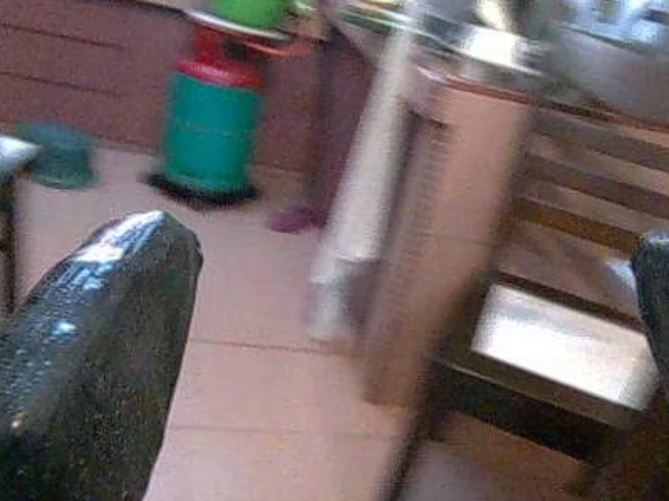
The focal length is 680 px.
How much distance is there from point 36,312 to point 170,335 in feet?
0.072

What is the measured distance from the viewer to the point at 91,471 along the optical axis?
6.7cm

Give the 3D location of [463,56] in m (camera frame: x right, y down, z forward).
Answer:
(0.223, -0.334, 1.157)

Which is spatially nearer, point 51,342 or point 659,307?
point 51,342

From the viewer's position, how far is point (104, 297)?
7.3cm

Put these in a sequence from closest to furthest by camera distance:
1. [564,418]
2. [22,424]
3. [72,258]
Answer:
1. [22,424]
2. [72,258]
3. [564,418]

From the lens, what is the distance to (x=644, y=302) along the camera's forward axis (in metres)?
0.100

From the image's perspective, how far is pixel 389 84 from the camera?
1311 mm

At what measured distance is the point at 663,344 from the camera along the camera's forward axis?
94 mm

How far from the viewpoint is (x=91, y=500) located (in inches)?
2.68

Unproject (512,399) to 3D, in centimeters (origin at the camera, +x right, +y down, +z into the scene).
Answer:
(22.5, 18.8, 85.3)

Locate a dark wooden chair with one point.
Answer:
(582, 302)

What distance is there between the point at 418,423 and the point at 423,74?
2.045ft

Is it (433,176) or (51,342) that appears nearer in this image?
(51,342)

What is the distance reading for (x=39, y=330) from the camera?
67 mm

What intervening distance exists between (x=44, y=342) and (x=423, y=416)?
0.885 metres

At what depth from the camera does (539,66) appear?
1131 mm

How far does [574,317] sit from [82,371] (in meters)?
1.076
